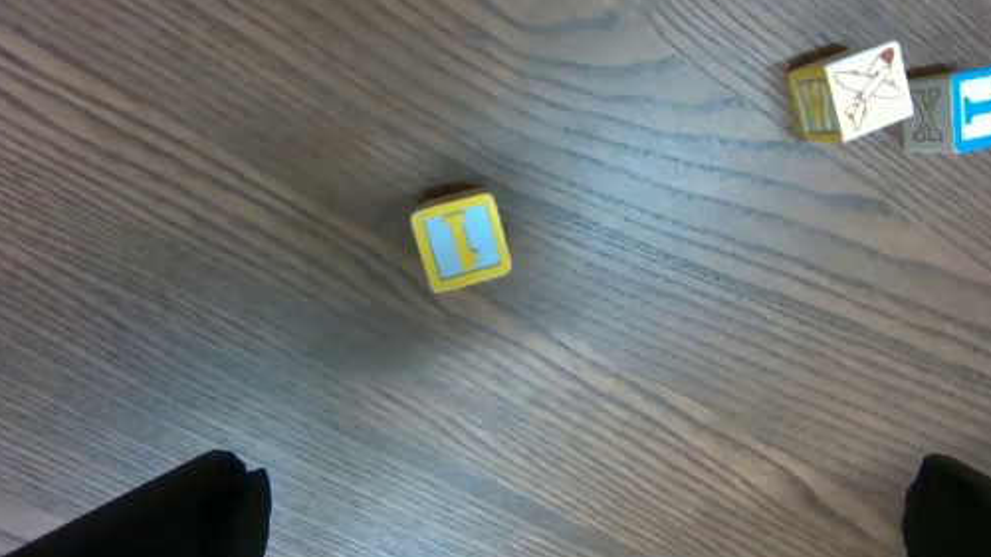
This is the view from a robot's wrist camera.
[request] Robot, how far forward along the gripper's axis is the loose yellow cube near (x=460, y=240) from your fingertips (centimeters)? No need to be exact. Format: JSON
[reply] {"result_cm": 13}
